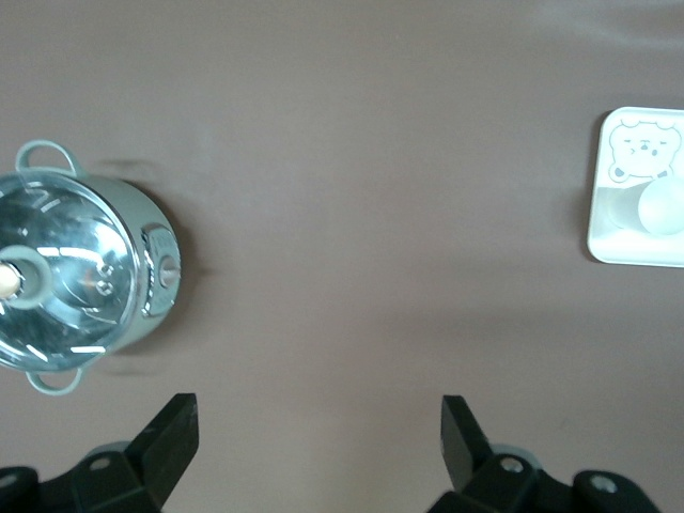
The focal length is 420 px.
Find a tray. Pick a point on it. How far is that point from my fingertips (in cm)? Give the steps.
Where the fingertips would meet: pixel (319, 417), depth ≈ 16.4 cm
Tray: pixel (632, 241), depth ≈ 59.6 cm
Forward = object depth - fingertip depth = 59.6 - 16.4 = 43.2 cm
Right of the fingertips ≈ 42.6 cm
Down from the fingertips ≈ -9.1 cm
Distance = √(forward² + right² + down²) = √(43.2² + 42.6² + (-9.1)²) = 61.3 cm
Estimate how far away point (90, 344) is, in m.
0.526
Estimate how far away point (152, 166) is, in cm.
60.4
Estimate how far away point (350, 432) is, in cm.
64.2
